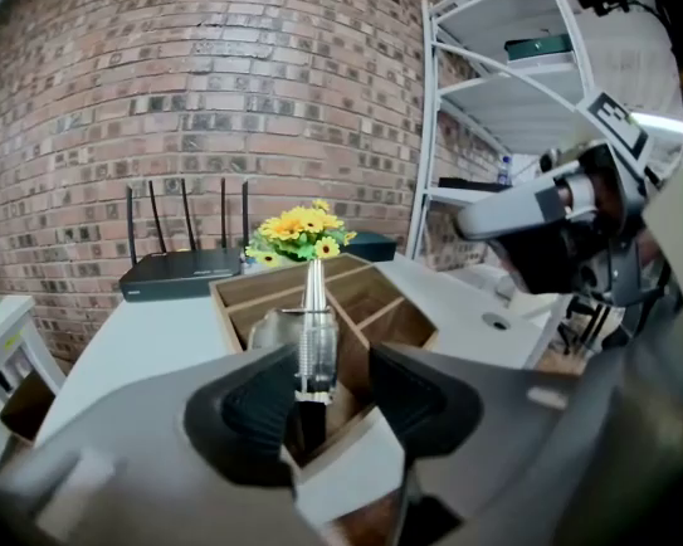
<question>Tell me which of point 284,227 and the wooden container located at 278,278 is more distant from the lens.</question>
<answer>point 284,227</answer>
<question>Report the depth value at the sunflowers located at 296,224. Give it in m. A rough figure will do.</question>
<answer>0.31m.</answer>
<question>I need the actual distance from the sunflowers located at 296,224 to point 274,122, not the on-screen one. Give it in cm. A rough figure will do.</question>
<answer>38cm</answer>
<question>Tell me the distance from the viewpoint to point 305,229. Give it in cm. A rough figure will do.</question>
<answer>Looks like 28cm.</answer>
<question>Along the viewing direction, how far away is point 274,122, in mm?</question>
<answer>It's 418mm away.</answer>
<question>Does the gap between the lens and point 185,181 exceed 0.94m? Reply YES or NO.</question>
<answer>NO</answer>
